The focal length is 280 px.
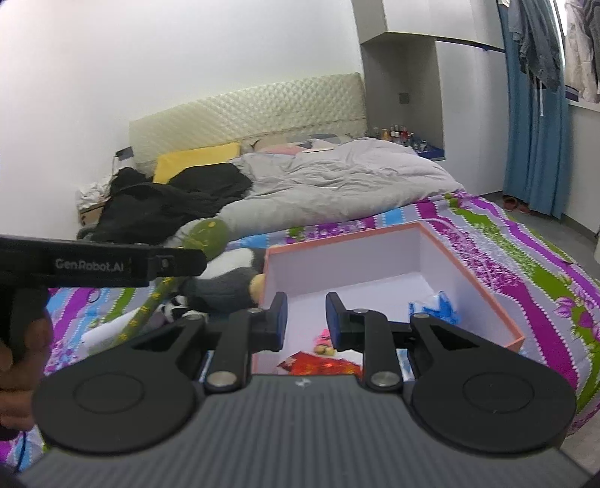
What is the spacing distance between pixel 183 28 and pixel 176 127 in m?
0.822

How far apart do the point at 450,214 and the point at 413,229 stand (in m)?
0.327

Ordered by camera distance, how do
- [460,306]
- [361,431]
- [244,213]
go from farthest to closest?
[244,213]
[460,306]
[361,431]

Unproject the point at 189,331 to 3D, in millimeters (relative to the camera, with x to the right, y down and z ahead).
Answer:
(-36, 31, 78)

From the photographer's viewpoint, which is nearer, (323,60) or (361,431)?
(361,431)

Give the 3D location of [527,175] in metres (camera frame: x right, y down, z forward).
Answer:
(1.797, -0.454, 1.687)

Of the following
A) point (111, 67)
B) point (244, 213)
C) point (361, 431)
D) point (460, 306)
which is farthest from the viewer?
point (111, 67)

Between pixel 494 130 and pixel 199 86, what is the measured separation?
2.294 metres

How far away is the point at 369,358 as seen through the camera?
0.067 m

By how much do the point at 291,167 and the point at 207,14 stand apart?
5.126 ft

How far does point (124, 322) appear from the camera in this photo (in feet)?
1.529

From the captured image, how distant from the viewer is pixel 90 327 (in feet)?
1.651

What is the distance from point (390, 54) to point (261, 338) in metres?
2.283

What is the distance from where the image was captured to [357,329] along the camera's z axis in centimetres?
9.5

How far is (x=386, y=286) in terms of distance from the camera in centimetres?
54.0

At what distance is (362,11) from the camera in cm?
148.5

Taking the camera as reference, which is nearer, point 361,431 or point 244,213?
point 361,431

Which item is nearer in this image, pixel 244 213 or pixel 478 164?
pixel 244 213

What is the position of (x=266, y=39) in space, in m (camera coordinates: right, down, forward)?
(-0.284, -1.426, 1.701)

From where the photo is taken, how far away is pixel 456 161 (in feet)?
5.850

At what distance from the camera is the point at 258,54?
5.718ft

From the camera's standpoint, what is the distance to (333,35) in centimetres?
173.8

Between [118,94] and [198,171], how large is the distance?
4.862 ft
